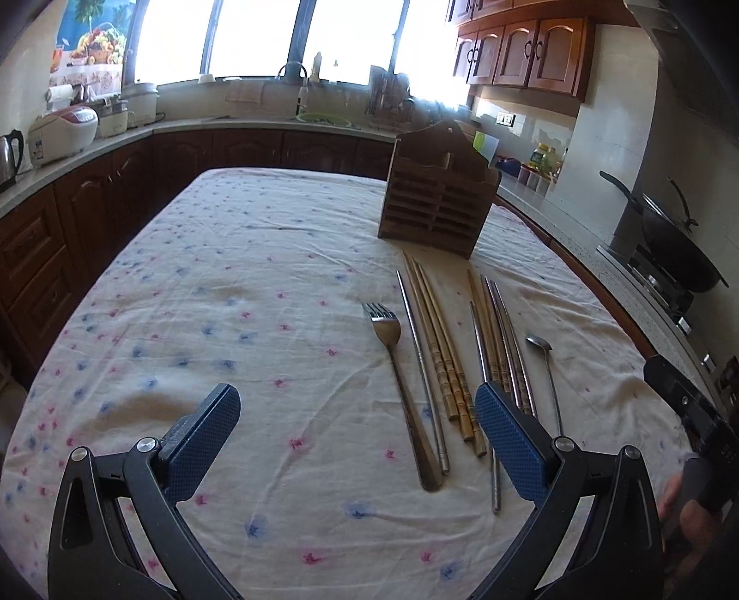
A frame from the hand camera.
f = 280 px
- more distant of the spot at (x=137, y=354) / the spot at (x=356, y=69): spot at (x=356, y=69)
- the spot at (x=406, y=253) behind the spot at (x=267, y=357) (depth) (cm): 16.5
- depth diff the spot at (x=382, y=317) - the spot at (x=281, y=483) (cm): 11.7
